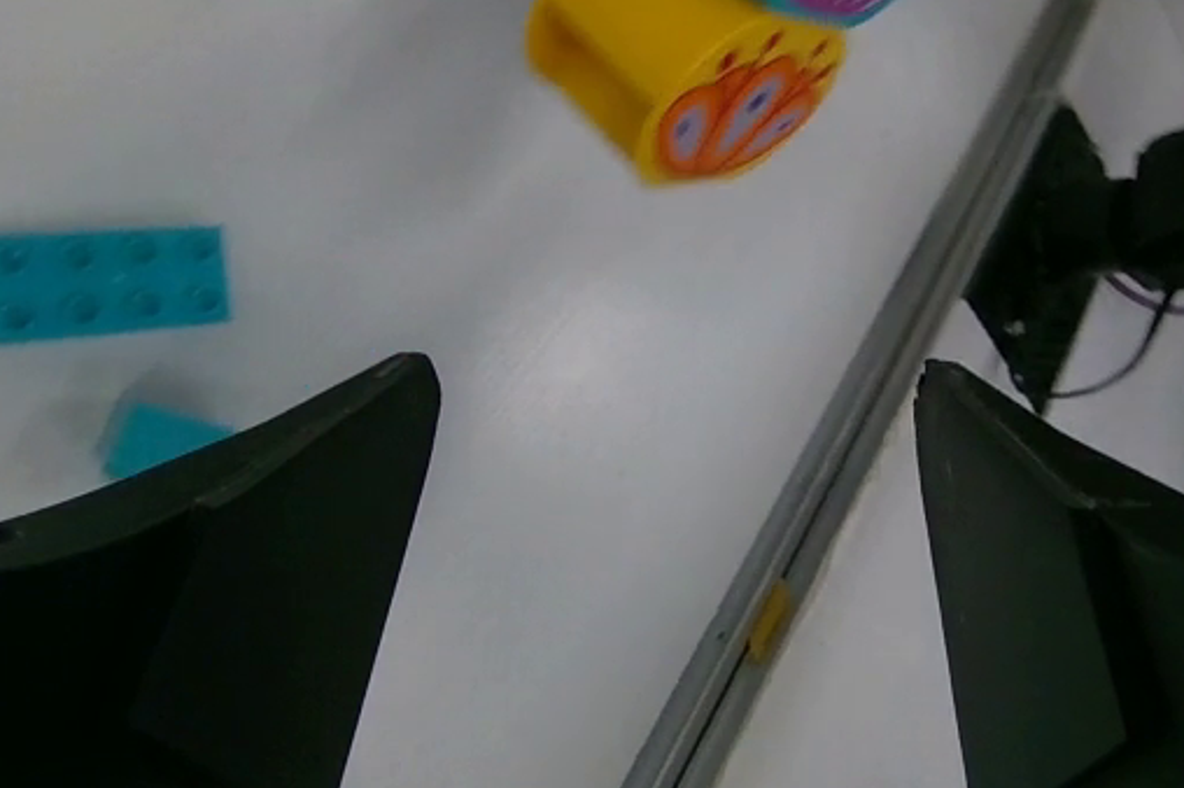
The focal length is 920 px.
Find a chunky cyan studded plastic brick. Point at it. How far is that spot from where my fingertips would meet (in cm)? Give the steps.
Where the fingertips would meet: at (659, 383), depth: about 14.9 cm
Chunky cyan studded plastic brick: at (52, 285), depth: about 25.8 cm
Forward = object depth - fingertip depth = 25.8 - 14.9 = 10.9 cm
Right of the fingertips: about -17.8 cm
Down from the fingertips: about -1.5 cm
Distance = sqrt(forward^2 + right^2 + down^2) = sqrt(10.9^2 + (-17.8)^2 + (-1.5)^2) = 20.9 cm
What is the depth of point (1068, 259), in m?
0.595
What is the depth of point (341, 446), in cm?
11.4
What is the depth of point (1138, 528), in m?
0.079
